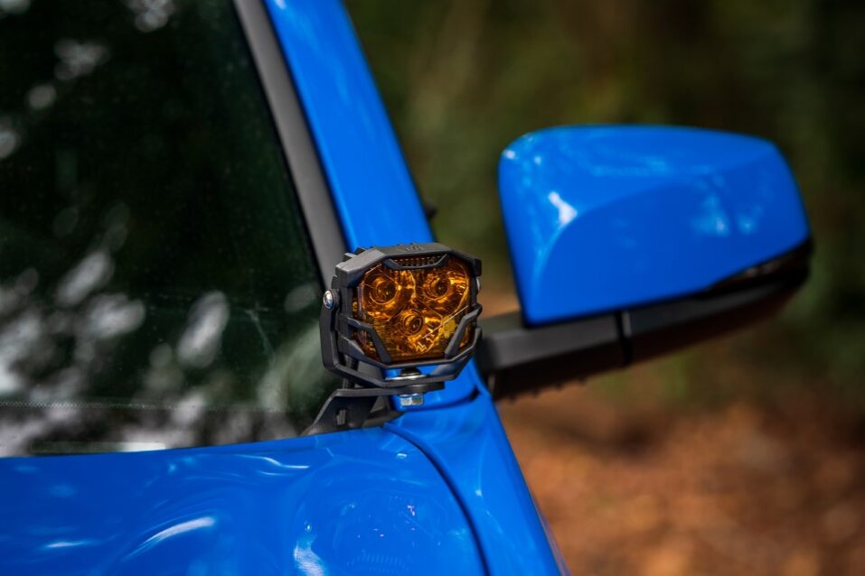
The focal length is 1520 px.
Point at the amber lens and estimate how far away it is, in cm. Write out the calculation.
Position in the image: (414, 308)
Endpoints: (357, 332), (470, 290)
Size in pixels = √((470 − 357)² + (332 − 290)²) = 121 px
Real size ≈ 7.0 cm
Distance = focal length × real size ÷ size in pixels = 1520 × 7.0 ÷ 121 = 87.9 cm
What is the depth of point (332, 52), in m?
1.113
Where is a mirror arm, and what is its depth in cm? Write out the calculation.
Position in the image: (624, 332)
Endpoints: (480, 370), (805, 278)
Size in pixels = √((805 − 480)² + (370 − 278)²) = 338 px
Real size ≈ 26.1 cm
Distance = focal length × real size ÷ size in pixels = 1520 × 26.1 ÷ 338 = 117.4 cm
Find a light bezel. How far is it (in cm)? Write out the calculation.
Position in the image: (347, 325)
Endpoints: (322, 343), (477, 289)
Size in pixels = √((477 − 322)² + (343 − 289)²) = 164 px
Real size ≈ 9.4 cm
Distance = focal length × real size ÷ size in pixels = 1520 × 9.4 ÷ 164 = 87.1 cm
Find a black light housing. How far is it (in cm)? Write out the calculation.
Position in the image: (397, 326)
Endpoints: (312, 432), (456, 250)
Size in pixels = √((456 − 312)² + (432 − 250)²) = 232 px
Real size ≈ 13.4 cm
Distance = focal length × real size ÷ size in pixels = 1520 × 13.4 ÷ 232 = 87.8 cm
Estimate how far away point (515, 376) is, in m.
1.142
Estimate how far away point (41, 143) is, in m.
1.029
